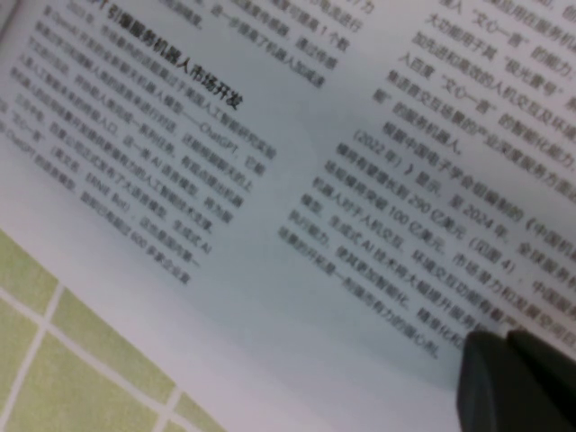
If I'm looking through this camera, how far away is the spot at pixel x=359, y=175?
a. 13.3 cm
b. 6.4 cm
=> a. 13.3 cm
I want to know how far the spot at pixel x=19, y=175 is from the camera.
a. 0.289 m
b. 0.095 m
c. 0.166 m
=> c. 0.166 m
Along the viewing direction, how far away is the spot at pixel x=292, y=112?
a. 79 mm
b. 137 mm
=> b. 137 mm
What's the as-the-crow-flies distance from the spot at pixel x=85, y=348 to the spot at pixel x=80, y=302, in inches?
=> 0.5 in
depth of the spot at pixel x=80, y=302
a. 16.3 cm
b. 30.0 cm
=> a. 16.3 cm
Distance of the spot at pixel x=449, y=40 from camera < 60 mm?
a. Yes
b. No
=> b. No
